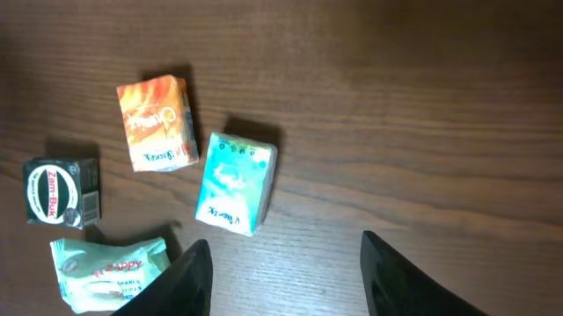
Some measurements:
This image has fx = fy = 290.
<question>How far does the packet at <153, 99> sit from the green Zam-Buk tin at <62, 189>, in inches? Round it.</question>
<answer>5 inches.</answer>
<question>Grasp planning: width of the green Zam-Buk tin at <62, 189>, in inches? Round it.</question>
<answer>3 inches.</answer>
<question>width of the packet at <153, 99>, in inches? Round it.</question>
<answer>2 inches.</answer>
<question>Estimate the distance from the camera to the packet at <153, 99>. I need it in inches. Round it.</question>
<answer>9 inches.</answer>
